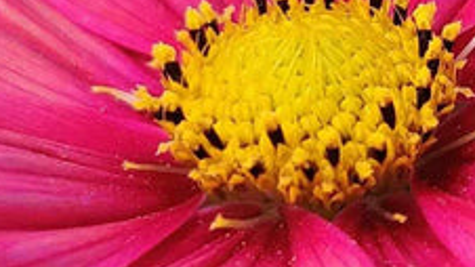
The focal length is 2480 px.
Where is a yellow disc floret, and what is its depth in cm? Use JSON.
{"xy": [303, 89], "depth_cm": 16.2}
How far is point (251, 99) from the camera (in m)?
0.162
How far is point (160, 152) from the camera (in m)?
0.164
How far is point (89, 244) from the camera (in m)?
0.150
